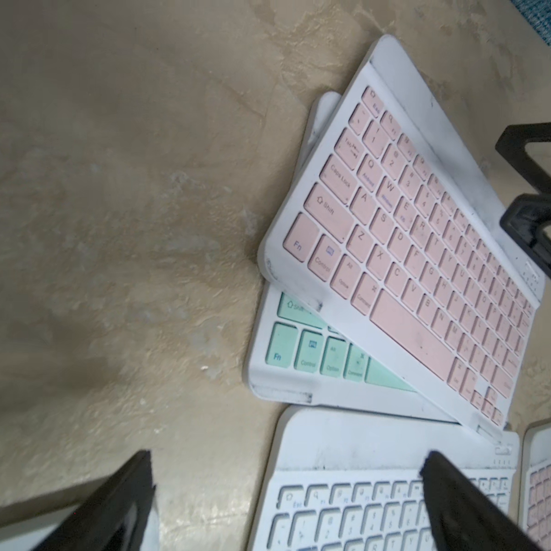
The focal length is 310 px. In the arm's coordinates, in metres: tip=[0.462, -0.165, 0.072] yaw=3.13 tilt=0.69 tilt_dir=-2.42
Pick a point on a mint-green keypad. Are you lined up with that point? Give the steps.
Mint-green keypad: pixel (336, 347)
Where the gripper would land, going straight down: (234, 385)
Error right in the picture ≈ 0.055 m
Error up in the picture ≈ 0.009 m
Picture right, in the arm's axes = (cos(yaw), sin(yaw)) = (cos(3.13), sin(3.13)) = (-1.000, 0.012)
Picture up, in the arm's axes = (-sin(yaw), cos(yaw)) = (-0.012, -1.000)
Move = error right · picture right + error up · picture up = 0.055 · (-1.000, 0.012) + 0.009 · (-0.012, -1.000) = (-0.055, -0.008) m
New position = tip + move = (0.462, -0.165) + (-0.055, -0.008) = (0.407, -0.173) m
Length of the move = √((-0.055)² + (-0.008)²) = 0.056 m
Lined up (within 0.02 m)? 0.056 ≥ 0.02, so no
